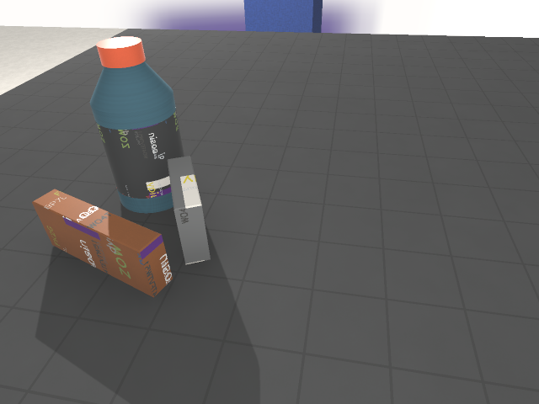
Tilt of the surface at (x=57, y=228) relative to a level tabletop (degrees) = 90
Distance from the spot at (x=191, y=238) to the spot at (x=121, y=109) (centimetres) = 10
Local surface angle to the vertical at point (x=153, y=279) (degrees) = 0
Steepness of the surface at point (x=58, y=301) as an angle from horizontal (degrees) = 0
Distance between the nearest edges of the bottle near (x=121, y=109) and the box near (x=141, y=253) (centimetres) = 4
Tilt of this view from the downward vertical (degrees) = 53
